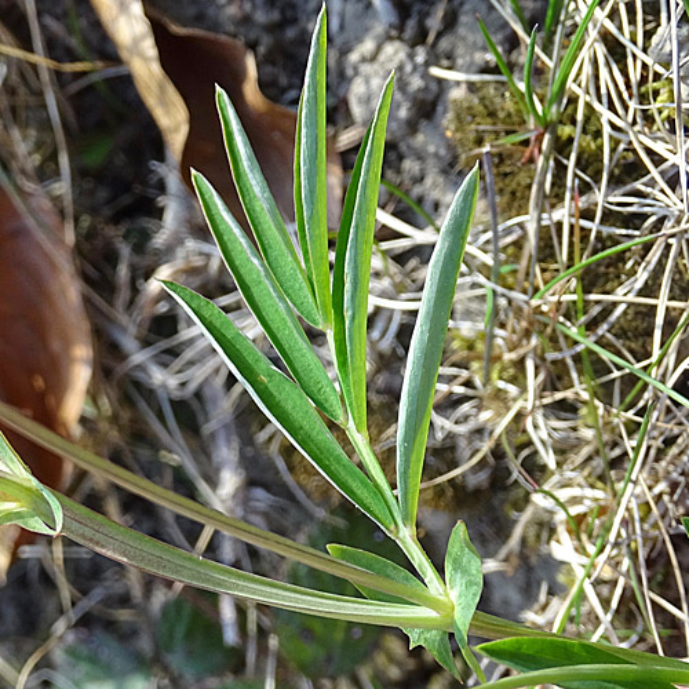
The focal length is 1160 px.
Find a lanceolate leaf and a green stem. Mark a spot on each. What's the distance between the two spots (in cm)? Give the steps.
Lanceolate leaf: at (430, 346), depth: about 11.9 cm
Green stem: at (226, 575), depth: about 10.8 cm
Offset across the image: about 2.9 cm
Depth offset = 11.9 - 10.8 = 1.1 cm
Distance = sqrt(offset across the image^2 + depth offset^2) = sqrt(2.9^2 + 1.1^2) = 3.1 cm
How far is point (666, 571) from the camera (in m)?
0.158
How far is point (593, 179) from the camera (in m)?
0.157
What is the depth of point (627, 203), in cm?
15.6
